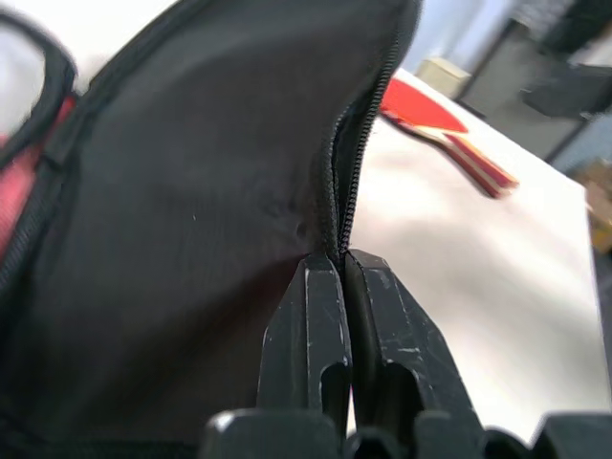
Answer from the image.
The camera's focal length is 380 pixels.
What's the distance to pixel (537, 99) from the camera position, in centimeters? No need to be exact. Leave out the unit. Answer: 19
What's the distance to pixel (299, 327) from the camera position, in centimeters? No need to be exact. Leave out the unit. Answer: 7
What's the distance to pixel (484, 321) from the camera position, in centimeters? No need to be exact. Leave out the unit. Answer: 25
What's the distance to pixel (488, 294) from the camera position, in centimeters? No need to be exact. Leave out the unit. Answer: 27
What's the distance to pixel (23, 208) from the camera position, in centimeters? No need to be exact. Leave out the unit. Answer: 15
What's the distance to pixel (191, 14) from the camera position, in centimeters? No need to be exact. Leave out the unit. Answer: 21
